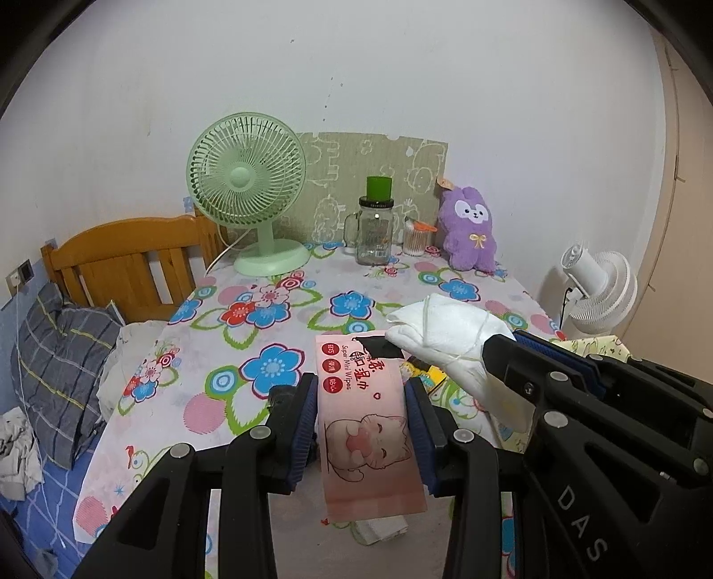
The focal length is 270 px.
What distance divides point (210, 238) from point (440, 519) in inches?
28.73

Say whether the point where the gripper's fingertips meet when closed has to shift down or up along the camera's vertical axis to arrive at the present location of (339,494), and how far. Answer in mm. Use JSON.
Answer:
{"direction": "down", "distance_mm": 35}

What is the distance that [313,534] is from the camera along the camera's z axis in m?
0.17

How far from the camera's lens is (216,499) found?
178 millimetres

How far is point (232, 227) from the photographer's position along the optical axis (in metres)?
0.46

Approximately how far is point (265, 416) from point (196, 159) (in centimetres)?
42.3

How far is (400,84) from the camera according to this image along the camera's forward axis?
0.47 meters

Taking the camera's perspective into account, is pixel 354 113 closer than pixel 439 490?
No

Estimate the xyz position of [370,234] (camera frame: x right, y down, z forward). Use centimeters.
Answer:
(2.4, -15.8, 54.7)

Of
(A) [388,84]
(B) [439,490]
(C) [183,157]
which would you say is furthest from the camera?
(C) [183,157]

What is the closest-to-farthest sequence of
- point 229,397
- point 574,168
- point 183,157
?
point 229,397, point 183,157, point 574,168

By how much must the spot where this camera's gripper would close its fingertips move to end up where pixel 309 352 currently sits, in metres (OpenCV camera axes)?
(-0.067, 0.019, 0.230)

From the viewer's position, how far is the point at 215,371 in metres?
0.32

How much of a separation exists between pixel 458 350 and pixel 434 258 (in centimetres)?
55.3

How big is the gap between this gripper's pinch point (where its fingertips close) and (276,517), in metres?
0.17

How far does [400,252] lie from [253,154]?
0.41 m

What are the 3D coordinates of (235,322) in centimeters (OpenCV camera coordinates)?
(-19.7, 1.7, 40.5)

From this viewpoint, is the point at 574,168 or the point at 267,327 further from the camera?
the point at 574,168

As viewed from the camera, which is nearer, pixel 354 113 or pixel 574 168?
pixel 354 113

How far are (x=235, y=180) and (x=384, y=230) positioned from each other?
308mm

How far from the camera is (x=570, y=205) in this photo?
2.106 ft

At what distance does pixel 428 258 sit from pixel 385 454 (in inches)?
23.06

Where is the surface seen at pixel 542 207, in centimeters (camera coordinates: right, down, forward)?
(55.3, -31.6, 65.3)

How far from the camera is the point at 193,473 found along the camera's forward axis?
56 mm

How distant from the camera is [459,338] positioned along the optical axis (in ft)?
0.40

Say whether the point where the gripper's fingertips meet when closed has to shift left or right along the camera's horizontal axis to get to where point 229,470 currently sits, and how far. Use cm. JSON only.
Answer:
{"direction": "left", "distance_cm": 3.4}

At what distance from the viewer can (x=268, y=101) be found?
0.47 meters
